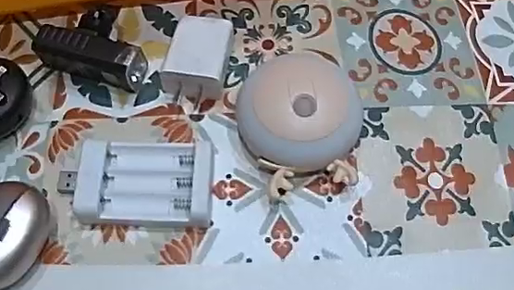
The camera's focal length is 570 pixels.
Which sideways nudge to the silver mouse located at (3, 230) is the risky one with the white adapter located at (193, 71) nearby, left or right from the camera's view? Right
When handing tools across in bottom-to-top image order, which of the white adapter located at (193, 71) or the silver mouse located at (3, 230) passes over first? The silver mouse
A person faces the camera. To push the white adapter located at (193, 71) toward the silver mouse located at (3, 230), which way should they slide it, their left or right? Right
